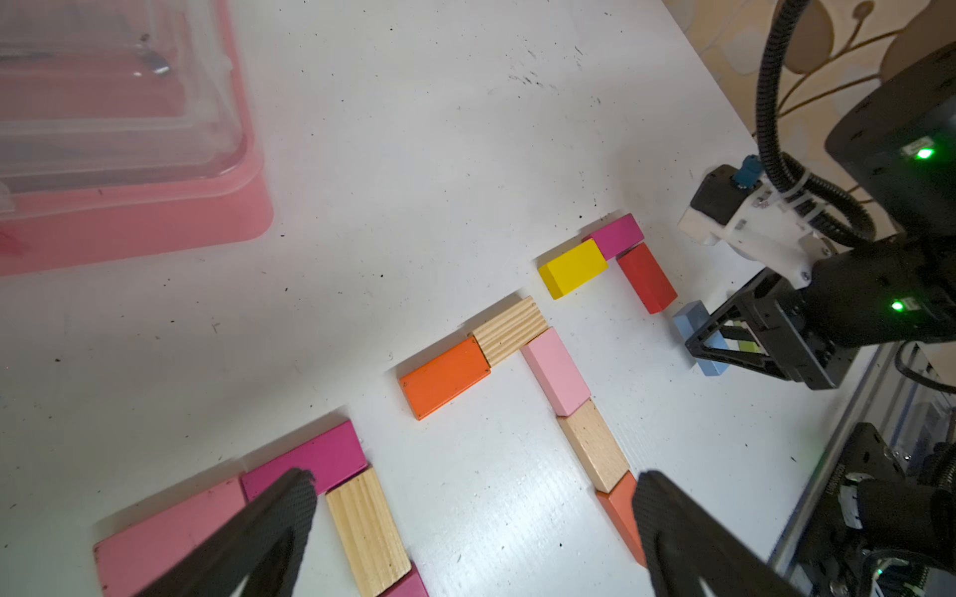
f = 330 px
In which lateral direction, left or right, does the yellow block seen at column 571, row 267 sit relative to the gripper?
I'm going with right.
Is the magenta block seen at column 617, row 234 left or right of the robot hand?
Right.
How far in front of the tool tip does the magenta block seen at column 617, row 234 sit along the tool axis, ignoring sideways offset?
Around 24.9 cm to go.
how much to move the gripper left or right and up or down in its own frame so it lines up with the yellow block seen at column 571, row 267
It's 8.3 cm right and 2.1 cm down in the gripper's frame.
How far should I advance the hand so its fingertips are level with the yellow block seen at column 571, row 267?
20.8 cm ahead.
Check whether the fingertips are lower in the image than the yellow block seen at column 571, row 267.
Yes.
